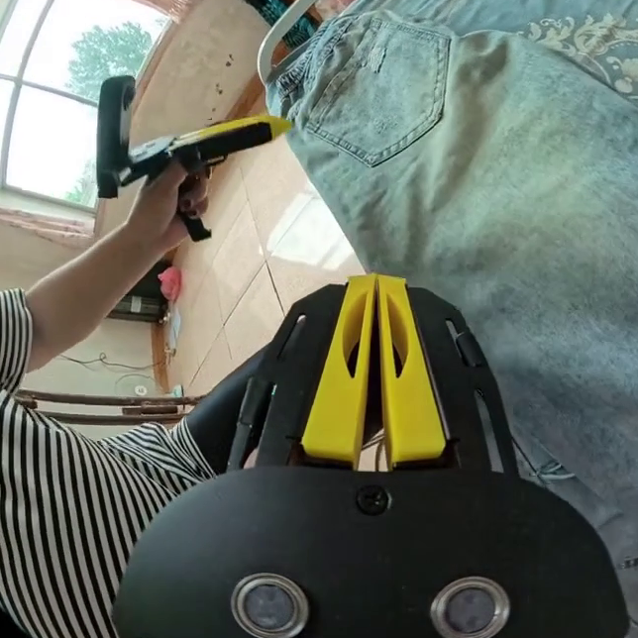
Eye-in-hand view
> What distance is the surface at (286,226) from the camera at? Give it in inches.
About 64.3 in from the camera.
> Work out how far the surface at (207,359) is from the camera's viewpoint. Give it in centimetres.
I'd estimate 247.4 cm.
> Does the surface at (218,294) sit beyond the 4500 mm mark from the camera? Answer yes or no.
no
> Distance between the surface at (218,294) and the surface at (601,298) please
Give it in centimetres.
Looks like 250.1 cm.
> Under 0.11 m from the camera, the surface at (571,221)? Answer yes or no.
no
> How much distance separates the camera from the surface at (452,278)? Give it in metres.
Its depth is about 0.243 m.
